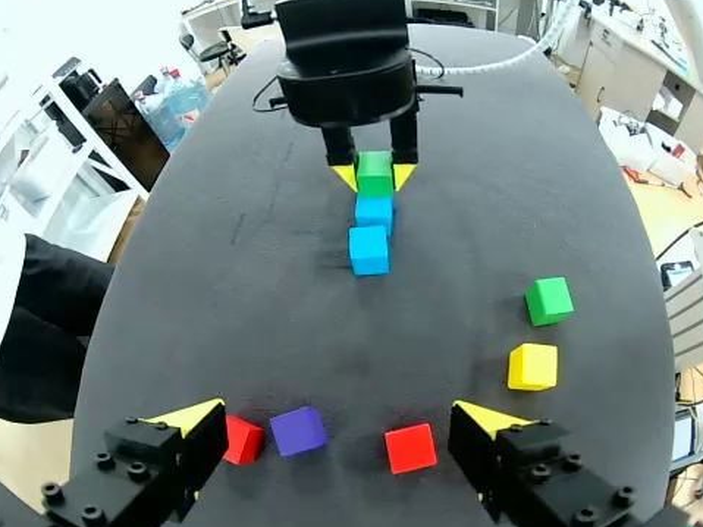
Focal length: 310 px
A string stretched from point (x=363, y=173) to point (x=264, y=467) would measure 0.255 metres.
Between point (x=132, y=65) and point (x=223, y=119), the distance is 1.903 metres.
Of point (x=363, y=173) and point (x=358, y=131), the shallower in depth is point (x=363, y=173).
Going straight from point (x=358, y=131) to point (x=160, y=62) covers 2.261 metres.
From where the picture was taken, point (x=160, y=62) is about 1.578 metres away.
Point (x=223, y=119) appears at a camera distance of 0.444 metres.
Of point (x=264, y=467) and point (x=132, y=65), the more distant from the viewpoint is point (x=132, y=65).
